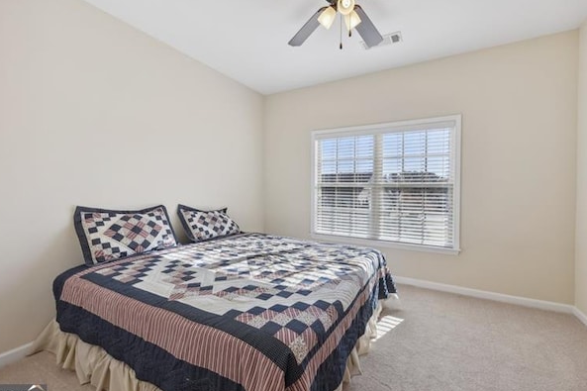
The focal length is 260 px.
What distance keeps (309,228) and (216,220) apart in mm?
1418

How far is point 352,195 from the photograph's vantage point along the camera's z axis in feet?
11.9

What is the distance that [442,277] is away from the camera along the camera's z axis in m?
3.01

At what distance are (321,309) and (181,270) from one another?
3.56ft

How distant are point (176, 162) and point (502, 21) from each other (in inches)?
136

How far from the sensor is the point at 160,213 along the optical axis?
8.68 feet

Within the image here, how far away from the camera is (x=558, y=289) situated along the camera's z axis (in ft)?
8.16

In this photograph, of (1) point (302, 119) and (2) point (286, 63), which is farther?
(1) point (302, 119)

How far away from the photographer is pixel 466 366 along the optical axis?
1749 mm

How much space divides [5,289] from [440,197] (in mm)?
3908

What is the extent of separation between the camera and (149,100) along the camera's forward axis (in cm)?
271

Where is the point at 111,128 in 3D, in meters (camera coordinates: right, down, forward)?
(-1.63, -0.60, 2.41)

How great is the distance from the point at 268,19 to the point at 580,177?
3.20 m

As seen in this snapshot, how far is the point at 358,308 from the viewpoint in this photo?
175 cm

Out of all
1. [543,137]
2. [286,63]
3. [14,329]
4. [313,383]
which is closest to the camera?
[313,383]

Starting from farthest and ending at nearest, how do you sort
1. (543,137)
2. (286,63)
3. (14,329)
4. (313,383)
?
(286,63)
(543,137)
(14,329)
(313,383)

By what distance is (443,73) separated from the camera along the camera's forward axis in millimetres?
2955

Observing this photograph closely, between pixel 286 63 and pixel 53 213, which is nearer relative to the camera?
pixel 53 213

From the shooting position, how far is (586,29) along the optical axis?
2249 millimetres

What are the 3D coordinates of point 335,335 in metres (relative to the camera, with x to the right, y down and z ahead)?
(0.22, 0.73, 1.38)

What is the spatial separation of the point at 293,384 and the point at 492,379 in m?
1.46

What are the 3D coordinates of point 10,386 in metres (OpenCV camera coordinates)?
(-1.70, 1.15, 1.64)

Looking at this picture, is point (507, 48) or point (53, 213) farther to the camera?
point (507, 48)
